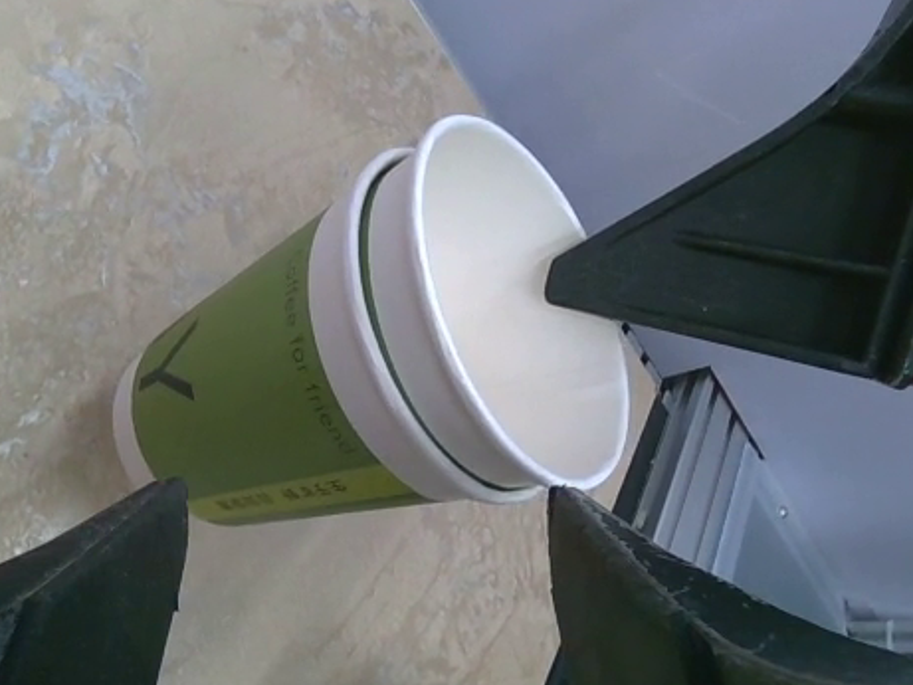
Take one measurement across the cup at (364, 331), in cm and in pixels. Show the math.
Actual size ~ 7.4 cm
Endpoints: (353, 182), (378, 508)
Size in pixels = sqrt((378 - 353)**2 + (508 - 182)**2) = 327 px
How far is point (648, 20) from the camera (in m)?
0.446
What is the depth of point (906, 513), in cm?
58.6
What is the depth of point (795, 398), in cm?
57.1
